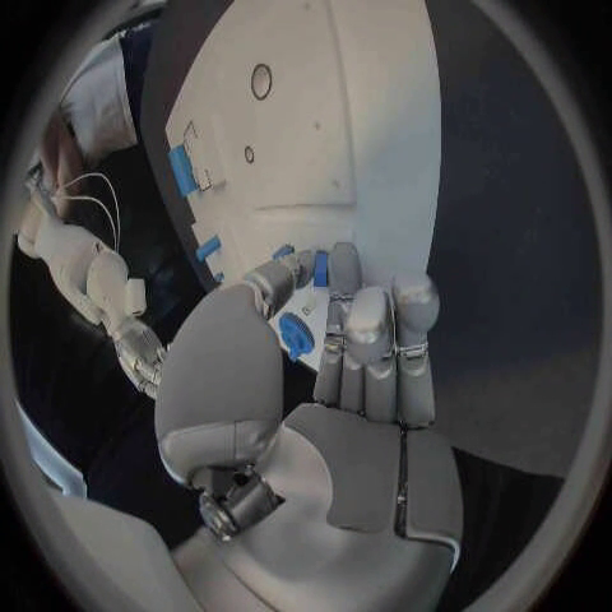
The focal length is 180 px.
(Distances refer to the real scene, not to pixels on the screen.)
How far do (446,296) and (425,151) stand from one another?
0.259ft

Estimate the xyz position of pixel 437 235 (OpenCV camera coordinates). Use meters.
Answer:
(0.079, -0.034, 0.083)

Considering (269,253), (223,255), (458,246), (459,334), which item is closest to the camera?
(458,246)

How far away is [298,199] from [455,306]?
0.13 metres

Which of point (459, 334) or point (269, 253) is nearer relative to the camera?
point (459, 334)

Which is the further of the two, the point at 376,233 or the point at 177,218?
the point at 177,218

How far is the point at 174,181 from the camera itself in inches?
11.75

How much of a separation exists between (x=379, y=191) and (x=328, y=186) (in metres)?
0.03

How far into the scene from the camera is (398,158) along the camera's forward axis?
0.238 ft

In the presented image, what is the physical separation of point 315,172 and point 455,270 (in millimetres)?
105

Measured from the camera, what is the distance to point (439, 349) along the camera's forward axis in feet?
0.41

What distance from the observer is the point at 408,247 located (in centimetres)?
9.7

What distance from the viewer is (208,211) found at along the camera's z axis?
231mm

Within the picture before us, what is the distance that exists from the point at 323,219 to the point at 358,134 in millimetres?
56

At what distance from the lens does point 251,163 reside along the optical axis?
0.414 feet

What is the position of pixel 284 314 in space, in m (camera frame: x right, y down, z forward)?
(-0.031, 0.010, 0.229)

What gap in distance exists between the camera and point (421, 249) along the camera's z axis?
92 millimetres

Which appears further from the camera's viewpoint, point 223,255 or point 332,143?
point 223,255

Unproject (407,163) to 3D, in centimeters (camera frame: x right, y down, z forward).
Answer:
(5.3, -6.1, 7.1)

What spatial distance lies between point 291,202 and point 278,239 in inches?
1.65

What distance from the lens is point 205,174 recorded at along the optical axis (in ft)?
0.49

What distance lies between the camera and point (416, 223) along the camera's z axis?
8.6 cm

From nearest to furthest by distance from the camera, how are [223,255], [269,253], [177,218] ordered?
[269,253] < [223,255] < [177,218]
